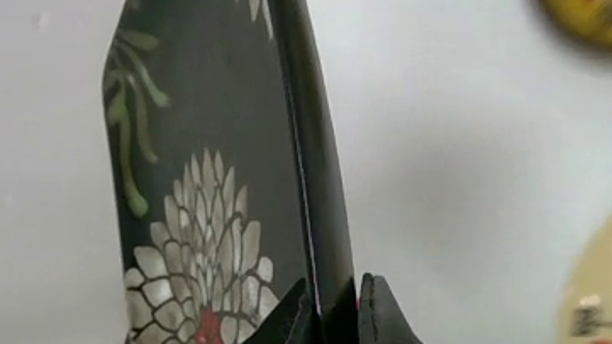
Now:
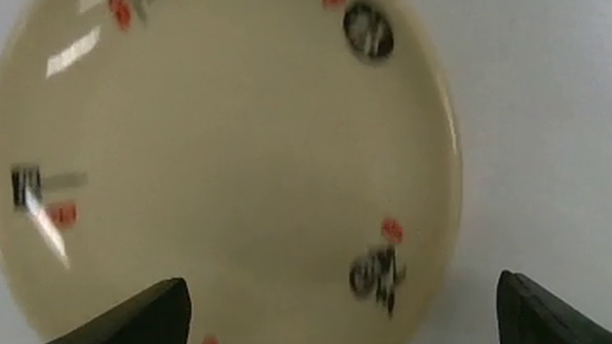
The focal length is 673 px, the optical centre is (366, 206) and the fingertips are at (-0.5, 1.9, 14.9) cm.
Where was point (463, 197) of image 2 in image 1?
out of view
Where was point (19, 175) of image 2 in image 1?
[583, 312]
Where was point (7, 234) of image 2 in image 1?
out of view
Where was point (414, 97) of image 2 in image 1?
out of view
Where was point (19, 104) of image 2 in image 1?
[597, 266]
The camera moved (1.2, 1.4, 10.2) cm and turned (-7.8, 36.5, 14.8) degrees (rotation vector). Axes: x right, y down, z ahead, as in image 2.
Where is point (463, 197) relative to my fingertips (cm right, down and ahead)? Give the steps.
Match in image 1: out of view, so can't triangulate
Depth by eye ≈ 18.5 cm
Right of the camera = (x − centre x) × depth / focal length = (463 − 366) × 18.5 / 673 = 2.7 cm
Down from the camera = (y − centre y) × depth / focal length = (197 − 206) × 18.5 / 673 = -0.2 cm
Offset = (right, down, depth) − fingertips = (2.7, -0.2, 18.5) − (-0.5, 1.9, 14.9) = (3.2, -2.1, 3.6) cm
Would closing now pinch that exact spot? no
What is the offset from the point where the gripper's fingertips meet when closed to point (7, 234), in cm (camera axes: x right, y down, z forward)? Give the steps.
Match in image 1: out of view, so can't triangulate
Depth by eye ≈ 21.3 cm
Right of the camera = (x − centre x) × depth / focal length = (7 − 366) × 21.3 / 673 = -11.4 cm
Down from the camera = (y − centre y) × depth / focal length = (234 − 206) × 21.3 / 673 = 0.9 cm
Offset = (right, down, depth) − fingertips = (-11.4, 0.9, 21.3) − (-0.5, 1.9, 14.9) = (-10.9, -1.0, 6.4) cm
Would closing now pinch that exact spot? no
